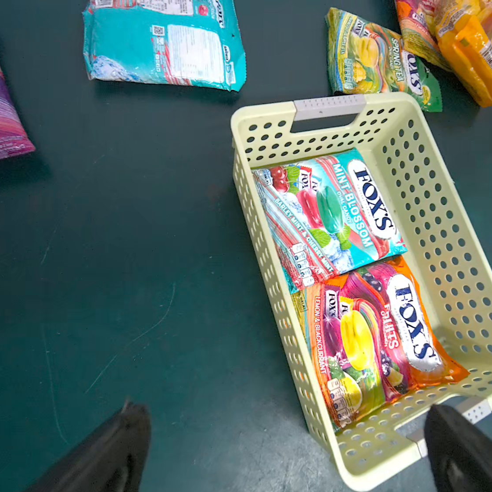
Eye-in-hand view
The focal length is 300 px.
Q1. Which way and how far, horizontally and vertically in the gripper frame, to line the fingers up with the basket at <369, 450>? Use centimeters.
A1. right: 6.3 centimeters and down: 13.9 centimeters

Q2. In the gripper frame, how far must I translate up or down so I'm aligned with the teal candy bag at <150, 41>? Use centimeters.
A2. up: 13.8 centimeters

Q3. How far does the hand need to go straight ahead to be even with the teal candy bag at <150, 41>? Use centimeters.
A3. 32.0 centimeters

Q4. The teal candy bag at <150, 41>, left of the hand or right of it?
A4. left

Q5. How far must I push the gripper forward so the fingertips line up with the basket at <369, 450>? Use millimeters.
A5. 76 millimeters

